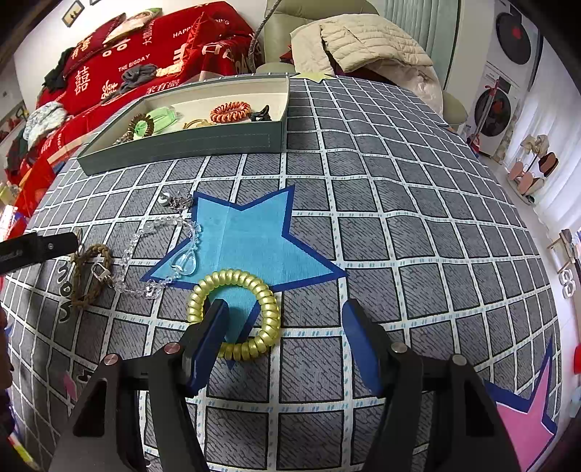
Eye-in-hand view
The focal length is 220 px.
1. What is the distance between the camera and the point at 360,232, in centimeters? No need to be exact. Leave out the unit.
15
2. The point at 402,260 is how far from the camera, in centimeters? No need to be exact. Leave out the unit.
14
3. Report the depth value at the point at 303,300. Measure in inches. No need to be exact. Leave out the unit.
5
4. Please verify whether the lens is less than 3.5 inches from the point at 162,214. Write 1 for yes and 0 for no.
0
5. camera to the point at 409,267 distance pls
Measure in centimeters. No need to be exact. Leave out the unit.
14
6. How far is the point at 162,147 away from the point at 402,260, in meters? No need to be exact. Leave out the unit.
0.25
